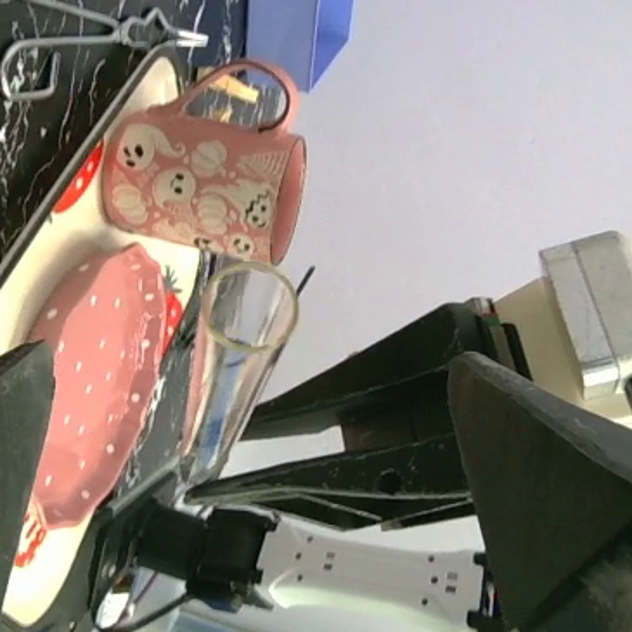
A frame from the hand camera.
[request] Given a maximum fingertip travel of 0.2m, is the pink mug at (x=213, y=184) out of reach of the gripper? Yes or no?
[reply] yes
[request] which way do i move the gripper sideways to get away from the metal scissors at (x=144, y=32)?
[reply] right
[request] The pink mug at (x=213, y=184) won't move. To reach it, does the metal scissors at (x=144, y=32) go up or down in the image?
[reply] down
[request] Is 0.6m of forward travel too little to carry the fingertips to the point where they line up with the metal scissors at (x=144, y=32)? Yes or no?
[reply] no
